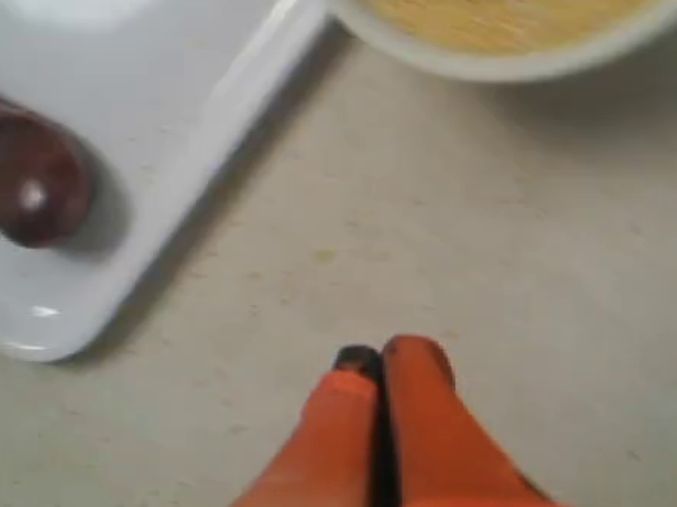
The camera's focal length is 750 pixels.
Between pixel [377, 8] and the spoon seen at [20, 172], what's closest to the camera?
It's pixel [377, 8].
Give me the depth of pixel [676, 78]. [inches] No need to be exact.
That's 9 in.
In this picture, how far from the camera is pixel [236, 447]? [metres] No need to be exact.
It's roughly 0.29 m from the lens.
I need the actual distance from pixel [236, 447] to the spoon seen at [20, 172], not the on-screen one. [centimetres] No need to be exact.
Estimated: 13 cm.
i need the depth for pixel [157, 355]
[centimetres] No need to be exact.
It's roughly 29 cm from the lens.
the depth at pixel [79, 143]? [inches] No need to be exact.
Roughly 11 in.
